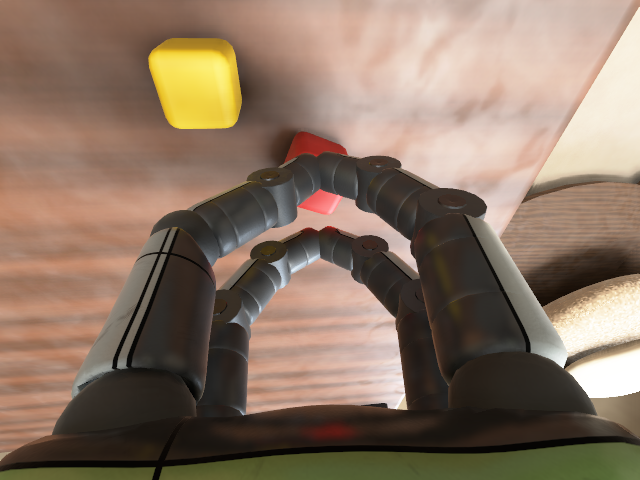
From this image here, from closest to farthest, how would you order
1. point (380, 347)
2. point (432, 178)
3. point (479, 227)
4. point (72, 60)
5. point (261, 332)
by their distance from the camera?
point (479, 227) → point (72, 60) → point (432, 178) → point (261, 332) → point (380, 347)

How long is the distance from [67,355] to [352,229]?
33.0 centimetres

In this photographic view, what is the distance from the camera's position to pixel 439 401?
0.242ft

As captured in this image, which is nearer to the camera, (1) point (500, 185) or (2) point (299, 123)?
(2) point (299, 123)

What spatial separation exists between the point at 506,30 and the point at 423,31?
42mm

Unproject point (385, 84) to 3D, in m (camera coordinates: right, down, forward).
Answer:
(0.035, -0.083, 0.159)

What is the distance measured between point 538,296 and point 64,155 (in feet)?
5.839

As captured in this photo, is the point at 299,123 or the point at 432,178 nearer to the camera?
the point at 299,123

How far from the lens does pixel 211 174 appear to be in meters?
0.185

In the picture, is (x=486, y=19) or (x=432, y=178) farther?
(x=432, y=178)

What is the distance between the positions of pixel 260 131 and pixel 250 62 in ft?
0.114

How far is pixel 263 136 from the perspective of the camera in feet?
0.563

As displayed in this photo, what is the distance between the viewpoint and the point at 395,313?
109mm

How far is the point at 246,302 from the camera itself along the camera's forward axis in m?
0.108

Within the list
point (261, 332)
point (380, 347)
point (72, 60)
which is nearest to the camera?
point (72, 60)

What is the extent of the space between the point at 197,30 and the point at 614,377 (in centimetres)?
155.3

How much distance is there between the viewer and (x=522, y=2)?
140 mm

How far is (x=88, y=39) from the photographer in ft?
0.437

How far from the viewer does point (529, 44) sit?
0.500ft

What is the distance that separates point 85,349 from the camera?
30.8 centimetres

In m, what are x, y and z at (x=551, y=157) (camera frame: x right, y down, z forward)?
(0.892, -0.318, 1.141)

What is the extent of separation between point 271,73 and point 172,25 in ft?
0.153

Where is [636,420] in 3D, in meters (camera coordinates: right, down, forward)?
(2.189, 1.249, 2.049)
